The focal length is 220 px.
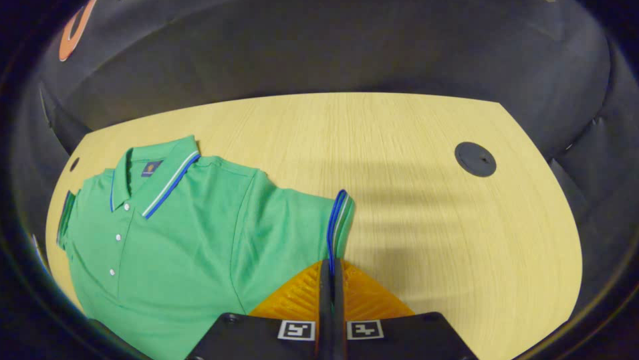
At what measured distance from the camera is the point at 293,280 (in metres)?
0.114

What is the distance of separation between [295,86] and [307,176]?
0.179 metres

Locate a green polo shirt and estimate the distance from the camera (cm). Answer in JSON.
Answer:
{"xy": [182, 243], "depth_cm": 15.1}

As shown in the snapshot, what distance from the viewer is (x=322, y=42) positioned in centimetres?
21.8

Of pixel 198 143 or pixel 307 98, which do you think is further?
pixel 307 98

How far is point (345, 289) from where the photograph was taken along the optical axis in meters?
0.101

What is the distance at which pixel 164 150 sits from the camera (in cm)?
23.5

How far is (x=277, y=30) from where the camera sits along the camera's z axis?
7.94 inches

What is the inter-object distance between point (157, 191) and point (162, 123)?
0.188 meters

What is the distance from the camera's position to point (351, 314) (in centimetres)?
7.8

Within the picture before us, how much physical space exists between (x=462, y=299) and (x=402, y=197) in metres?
0.110

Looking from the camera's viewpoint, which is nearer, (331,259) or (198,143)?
(331,259)

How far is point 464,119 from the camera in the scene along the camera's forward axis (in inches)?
8.94

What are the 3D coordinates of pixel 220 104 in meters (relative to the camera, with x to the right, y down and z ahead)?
(-0.160, -0.133, 0.296)

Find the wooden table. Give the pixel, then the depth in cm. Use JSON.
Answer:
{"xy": [403, 136], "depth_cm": 21.4}

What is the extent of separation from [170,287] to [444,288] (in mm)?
215

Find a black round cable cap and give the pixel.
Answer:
[475,159]

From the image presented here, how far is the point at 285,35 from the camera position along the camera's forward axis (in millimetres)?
208

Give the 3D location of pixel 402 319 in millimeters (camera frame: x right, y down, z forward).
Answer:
(32, 63, 63)

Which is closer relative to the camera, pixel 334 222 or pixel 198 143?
pixel 334 222
